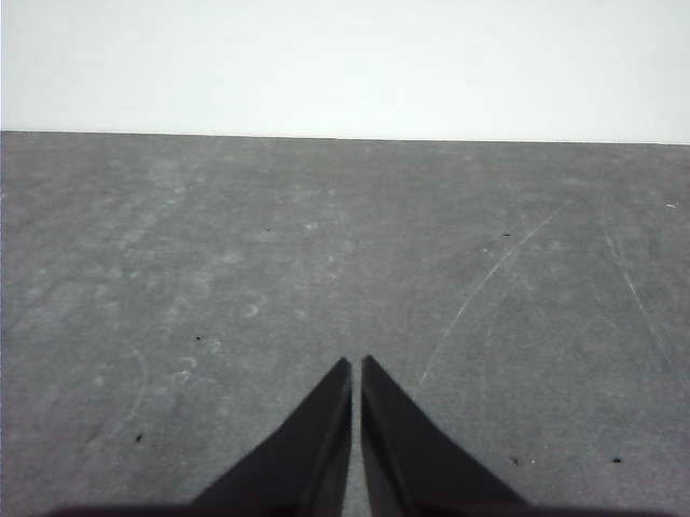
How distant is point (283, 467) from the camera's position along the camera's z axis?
0.075 meters

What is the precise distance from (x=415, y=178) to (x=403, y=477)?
53.1cm

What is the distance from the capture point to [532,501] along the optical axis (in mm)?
233

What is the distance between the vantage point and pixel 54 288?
37.1cm

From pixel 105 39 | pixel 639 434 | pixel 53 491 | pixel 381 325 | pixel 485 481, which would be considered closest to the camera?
pixel 485 481

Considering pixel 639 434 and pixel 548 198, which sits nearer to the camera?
pixel 639 434

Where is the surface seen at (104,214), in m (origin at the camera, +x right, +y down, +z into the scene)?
(-0.246, -0.042, 0.482)

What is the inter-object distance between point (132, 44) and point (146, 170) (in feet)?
0.619

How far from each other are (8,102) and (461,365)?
0.723m

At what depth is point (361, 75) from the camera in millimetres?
662

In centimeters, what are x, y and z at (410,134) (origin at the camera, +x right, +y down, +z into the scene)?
(8.2, -17.8, 70.4)

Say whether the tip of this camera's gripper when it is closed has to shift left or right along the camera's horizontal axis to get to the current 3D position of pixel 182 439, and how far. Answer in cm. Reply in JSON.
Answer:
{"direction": "left", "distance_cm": 9.1}

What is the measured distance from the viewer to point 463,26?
0.631 metres

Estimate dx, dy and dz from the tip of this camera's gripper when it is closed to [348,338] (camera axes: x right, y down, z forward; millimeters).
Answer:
(-4, 26, 206)

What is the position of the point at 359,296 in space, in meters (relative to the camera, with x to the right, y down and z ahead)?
(0.005, 0.031, 0.373)

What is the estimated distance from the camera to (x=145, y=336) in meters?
0.325

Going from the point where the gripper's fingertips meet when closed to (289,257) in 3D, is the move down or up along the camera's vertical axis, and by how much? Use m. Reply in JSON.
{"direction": "up", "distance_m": 0.029}

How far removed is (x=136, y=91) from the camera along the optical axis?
0.672 metres

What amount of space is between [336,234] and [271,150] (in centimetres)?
25.6

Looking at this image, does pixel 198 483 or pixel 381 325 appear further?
pixel 381 325

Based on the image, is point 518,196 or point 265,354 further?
point 518,196

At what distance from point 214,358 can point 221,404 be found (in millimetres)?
41

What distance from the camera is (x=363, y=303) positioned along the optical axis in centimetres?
36.6

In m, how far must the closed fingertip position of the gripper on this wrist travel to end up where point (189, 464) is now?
0.164

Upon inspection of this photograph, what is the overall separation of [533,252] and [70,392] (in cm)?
36.8

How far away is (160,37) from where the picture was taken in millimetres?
636

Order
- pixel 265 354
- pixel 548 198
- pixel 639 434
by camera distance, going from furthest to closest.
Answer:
1. pixel 548 198
2. pixel 265 354
3. pixel 639 434
